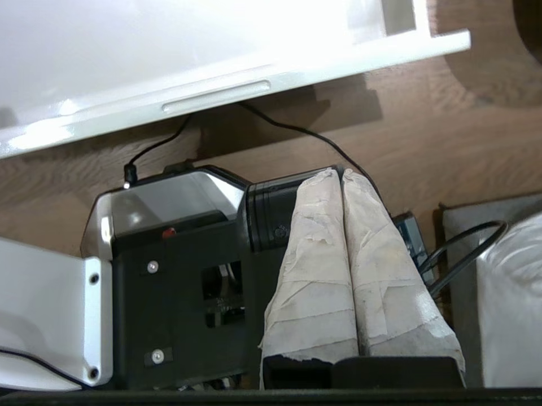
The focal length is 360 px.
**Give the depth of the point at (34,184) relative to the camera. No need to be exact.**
1.09 m

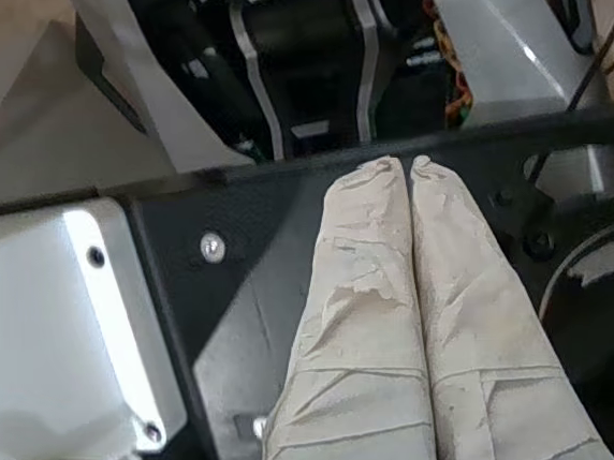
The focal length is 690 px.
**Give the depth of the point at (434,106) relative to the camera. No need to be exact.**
0.81 m

